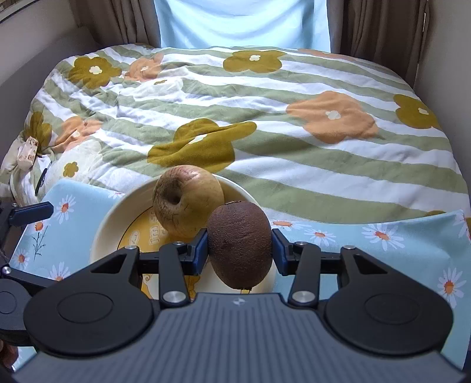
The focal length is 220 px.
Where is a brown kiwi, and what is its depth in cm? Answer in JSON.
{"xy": [239, 232], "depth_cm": 12.5}
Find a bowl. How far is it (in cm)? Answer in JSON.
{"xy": [131, 222], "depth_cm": 24.1}
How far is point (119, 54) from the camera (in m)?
1.049
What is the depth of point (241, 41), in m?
1.183
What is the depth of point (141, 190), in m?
0.244
